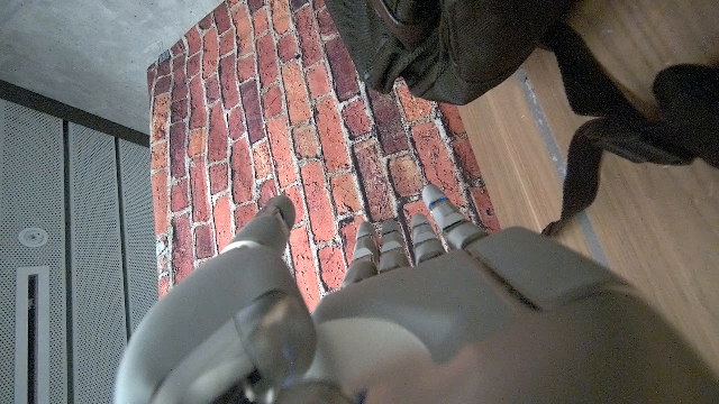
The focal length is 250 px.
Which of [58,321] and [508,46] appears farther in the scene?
[58,321]

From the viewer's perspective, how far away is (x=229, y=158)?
699 mm

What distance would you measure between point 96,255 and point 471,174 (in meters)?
1.54

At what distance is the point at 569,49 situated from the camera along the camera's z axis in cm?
17.4

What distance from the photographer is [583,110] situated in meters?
0.15

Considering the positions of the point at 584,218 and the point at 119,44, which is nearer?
the point at 584,218

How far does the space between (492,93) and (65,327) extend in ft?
5.12

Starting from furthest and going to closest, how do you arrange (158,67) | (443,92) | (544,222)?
(158,67)
(544,222)
(443,92)

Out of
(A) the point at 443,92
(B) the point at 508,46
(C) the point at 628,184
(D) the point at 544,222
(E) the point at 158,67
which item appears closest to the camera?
(B) the point at 508,46

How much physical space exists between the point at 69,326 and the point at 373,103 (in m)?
1.39

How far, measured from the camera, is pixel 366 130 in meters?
0.58

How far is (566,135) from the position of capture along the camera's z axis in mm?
221

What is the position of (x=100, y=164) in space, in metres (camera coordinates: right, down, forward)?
(-1.260, -0.201, 1.242)

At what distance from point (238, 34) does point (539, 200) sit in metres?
0.93

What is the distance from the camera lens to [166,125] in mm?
803

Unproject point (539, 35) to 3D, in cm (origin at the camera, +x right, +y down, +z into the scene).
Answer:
(10.7, -9.2, 14.4)

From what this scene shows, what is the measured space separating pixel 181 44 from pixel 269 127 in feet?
1.88

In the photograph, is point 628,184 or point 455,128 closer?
point 628,184

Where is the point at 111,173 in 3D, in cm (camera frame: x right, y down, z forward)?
(-123.7, -16.4, 127.5)

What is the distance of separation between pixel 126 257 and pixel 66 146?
0.53 meters

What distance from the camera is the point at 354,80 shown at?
0.62m

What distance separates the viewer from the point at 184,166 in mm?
735

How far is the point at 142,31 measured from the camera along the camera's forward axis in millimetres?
986
